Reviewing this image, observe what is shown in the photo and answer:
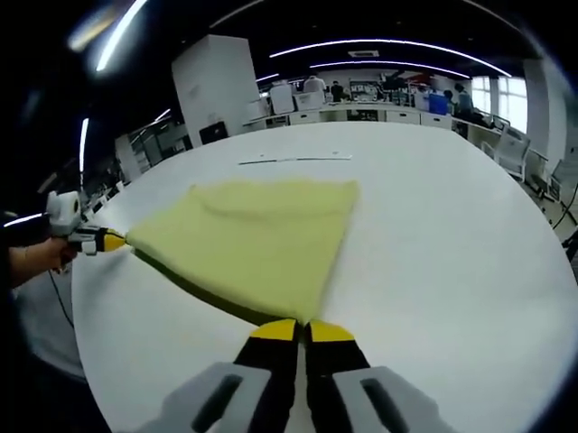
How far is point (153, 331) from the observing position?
0.402ft

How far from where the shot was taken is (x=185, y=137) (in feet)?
9.000

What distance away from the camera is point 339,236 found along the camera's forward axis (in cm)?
17.7

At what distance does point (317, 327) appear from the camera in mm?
96

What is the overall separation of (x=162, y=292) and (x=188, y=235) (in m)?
0.081

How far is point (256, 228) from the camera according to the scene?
7.94 inches

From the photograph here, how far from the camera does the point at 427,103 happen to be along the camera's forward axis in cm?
156.1

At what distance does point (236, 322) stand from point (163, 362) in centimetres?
8.1

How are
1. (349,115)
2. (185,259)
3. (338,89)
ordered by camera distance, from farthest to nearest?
(338,89)
(349,115)
(185,259)

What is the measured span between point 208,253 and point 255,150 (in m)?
0.491

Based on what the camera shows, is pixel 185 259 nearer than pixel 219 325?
No

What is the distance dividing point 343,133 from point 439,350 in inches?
25.42

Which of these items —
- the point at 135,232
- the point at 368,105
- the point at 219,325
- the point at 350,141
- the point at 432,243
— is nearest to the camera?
the point at 219,325

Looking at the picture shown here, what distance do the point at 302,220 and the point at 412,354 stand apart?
16.0 centimetres

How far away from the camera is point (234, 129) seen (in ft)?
8.067

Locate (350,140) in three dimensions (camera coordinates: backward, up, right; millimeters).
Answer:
(-491, 260, 150)

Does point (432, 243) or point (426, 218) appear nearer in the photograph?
point (432, 243)

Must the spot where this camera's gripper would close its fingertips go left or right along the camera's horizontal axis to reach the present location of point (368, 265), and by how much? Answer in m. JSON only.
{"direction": "right", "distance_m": 0.048}

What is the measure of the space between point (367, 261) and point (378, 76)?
6613 mm

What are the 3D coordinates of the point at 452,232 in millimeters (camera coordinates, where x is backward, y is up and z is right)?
(-157, -2, 166)

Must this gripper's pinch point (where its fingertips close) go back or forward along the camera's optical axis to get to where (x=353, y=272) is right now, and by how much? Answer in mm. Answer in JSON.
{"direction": "forward", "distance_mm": 22}

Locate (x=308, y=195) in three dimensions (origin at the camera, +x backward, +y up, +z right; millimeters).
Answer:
(-243, 46, 13)

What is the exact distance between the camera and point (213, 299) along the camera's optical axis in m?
0.145

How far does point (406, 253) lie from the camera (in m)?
0.152

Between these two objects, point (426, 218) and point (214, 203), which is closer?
point (426, 218)

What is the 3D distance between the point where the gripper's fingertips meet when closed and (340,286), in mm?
28

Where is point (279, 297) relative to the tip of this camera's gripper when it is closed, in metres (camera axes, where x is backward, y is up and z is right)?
(-0.003, 0.007, -0.025)
